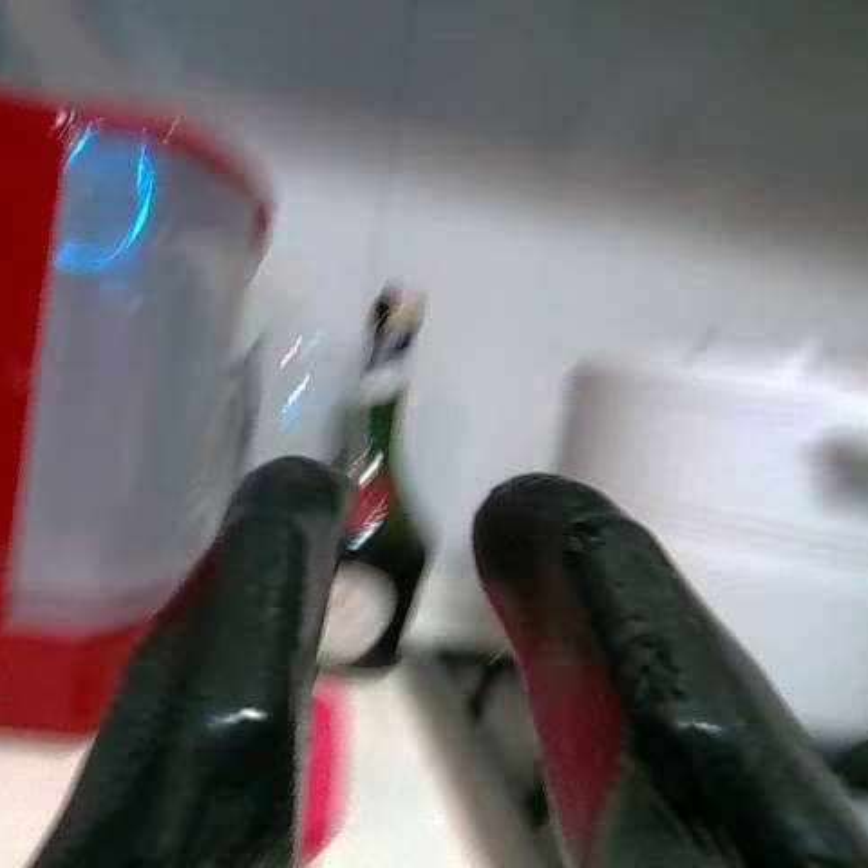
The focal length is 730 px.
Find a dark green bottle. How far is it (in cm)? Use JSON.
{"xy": [382, 550], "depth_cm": 43.4}
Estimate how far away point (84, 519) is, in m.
0.314
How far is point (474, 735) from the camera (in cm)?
36.8
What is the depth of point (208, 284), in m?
0.341
